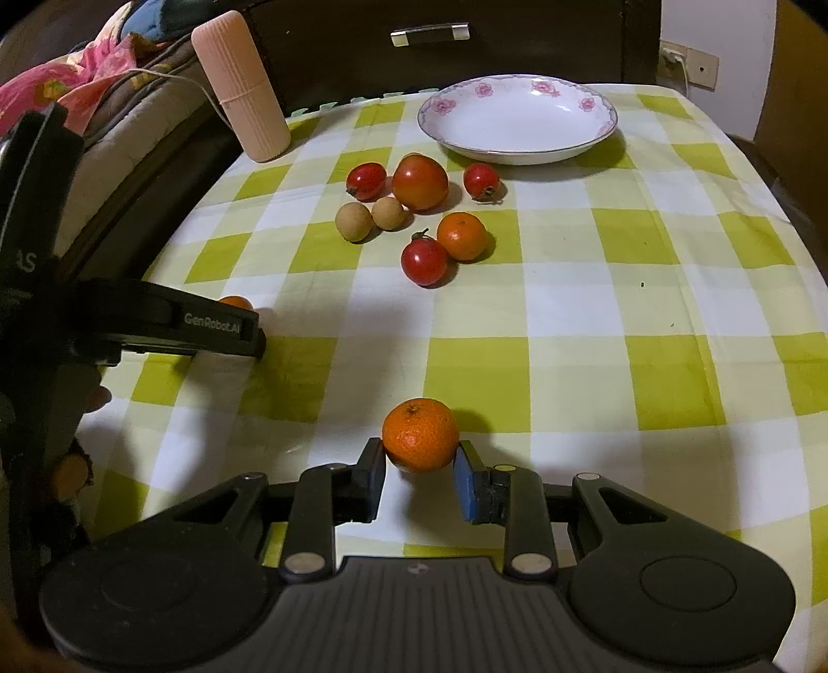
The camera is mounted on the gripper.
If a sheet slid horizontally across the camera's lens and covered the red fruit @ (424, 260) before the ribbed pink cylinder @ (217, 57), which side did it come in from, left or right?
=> Right
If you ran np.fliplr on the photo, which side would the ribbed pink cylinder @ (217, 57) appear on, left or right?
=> Right
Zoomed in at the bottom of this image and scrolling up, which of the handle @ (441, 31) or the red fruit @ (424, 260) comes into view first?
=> The red fruit
